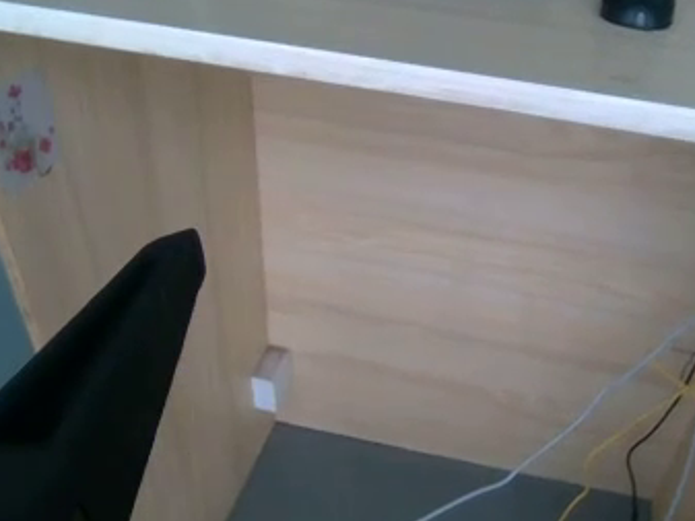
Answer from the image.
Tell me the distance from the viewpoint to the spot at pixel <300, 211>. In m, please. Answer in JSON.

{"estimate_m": 1.020}

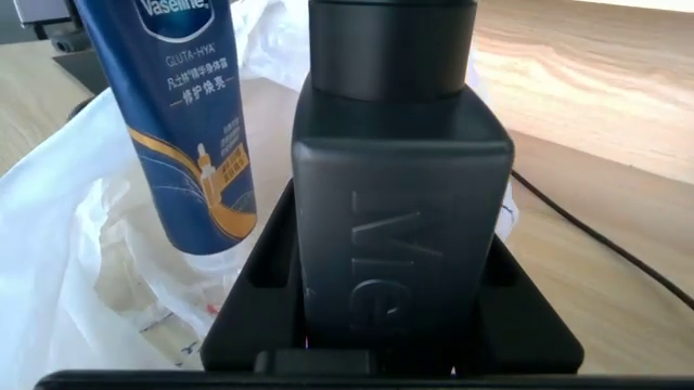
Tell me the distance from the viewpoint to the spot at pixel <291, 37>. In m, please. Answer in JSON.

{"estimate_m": 0.230}

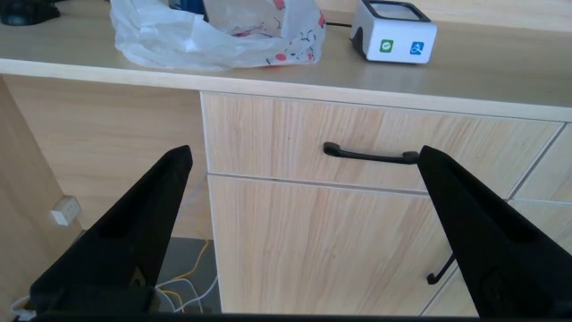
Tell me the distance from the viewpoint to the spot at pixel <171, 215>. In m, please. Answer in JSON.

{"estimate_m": 0.106}

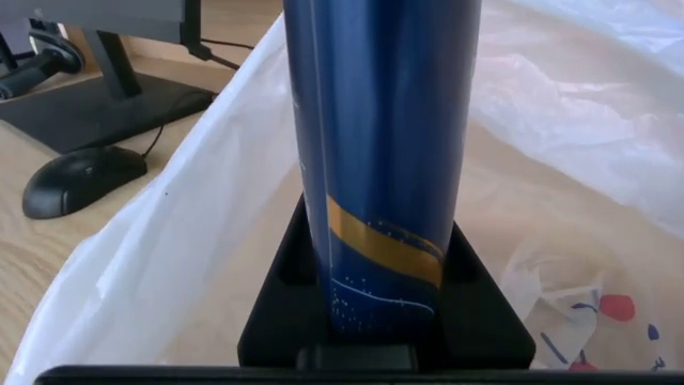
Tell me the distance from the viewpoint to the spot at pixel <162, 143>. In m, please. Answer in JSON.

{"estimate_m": 0.355}

